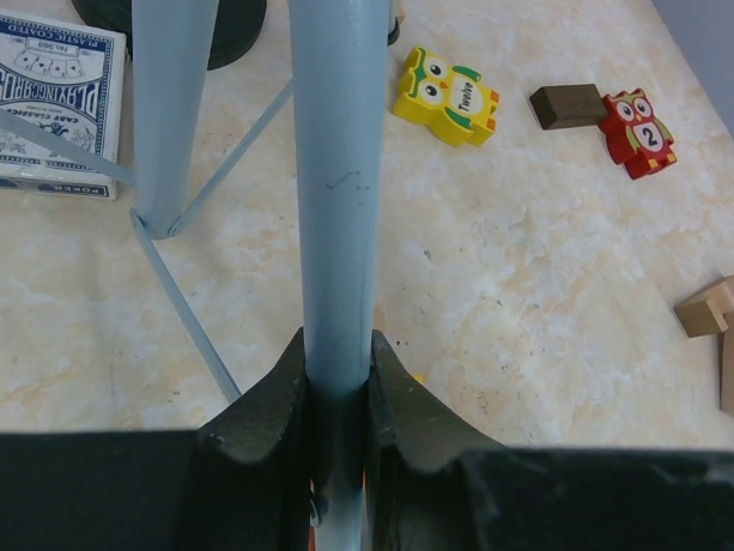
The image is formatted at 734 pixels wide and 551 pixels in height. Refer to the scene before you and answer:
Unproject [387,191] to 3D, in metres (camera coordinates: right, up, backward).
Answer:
(0.012, 0.053, -0.325)

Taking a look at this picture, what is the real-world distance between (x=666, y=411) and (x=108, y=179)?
37.5 cm

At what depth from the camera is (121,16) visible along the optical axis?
10.72 inches

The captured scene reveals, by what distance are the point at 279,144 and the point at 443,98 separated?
0.381 feet

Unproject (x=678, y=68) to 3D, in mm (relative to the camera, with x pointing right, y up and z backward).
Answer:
(297, 198, -505)

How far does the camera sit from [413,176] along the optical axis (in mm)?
337

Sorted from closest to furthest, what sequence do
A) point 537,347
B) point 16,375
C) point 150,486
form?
point 150,486 → point 16,375 → point 537,347

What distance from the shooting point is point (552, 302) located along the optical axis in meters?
0.35

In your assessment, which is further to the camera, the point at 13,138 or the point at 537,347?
the point at 537,347

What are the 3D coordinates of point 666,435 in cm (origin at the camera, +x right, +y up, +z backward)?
(20.0, -10.7, -35.3)

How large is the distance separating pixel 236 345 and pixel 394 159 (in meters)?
0.16

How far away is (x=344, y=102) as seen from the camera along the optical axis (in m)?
0.07

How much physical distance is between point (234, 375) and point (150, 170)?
11.7 centimetres

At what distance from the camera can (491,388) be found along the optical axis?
31.0 cm

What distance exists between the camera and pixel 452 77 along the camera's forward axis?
0.35 m

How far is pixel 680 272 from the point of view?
0.41 m

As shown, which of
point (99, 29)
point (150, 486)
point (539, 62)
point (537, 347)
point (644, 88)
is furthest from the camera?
point (644, 88)

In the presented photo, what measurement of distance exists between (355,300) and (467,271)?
252 mm

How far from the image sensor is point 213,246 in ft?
0.89

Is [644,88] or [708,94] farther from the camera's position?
[708,94]

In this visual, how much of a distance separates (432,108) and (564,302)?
6.15 inches

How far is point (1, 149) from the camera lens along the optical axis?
0.735ft
